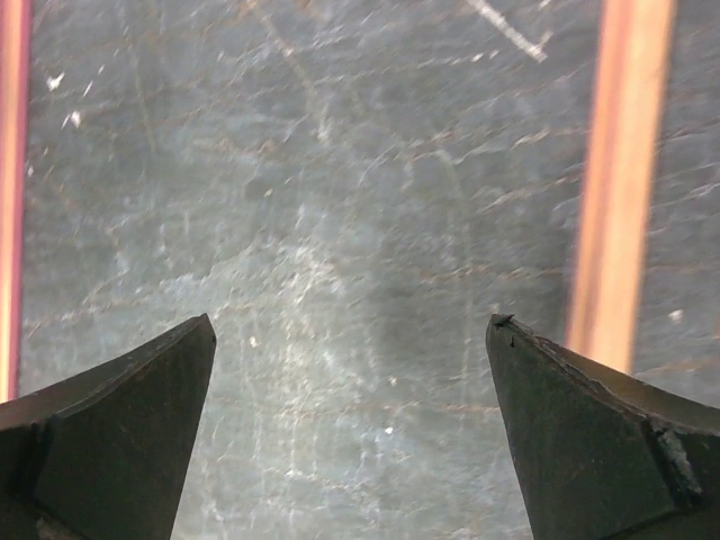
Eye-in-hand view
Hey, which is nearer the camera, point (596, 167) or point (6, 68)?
point (596, 167)
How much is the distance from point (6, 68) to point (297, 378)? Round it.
24 centimetres
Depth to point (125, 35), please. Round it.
25 centimetres
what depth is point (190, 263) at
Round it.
25 centimetres
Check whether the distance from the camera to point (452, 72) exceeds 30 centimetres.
no
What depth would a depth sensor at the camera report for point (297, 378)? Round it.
24 centimetres
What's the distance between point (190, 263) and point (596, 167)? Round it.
20 centimetres
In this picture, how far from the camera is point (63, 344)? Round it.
27 centimetres
